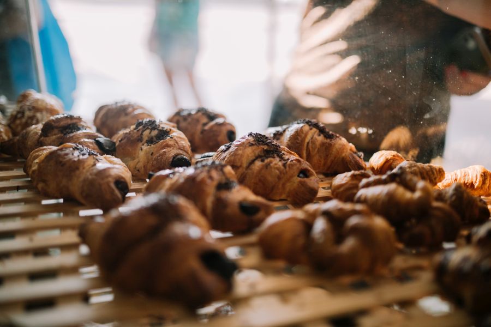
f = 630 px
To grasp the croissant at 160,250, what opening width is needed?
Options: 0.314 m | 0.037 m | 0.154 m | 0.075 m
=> 0.075 m
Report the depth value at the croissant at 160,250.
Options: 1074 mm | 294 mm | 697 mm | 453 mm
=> 453 mm
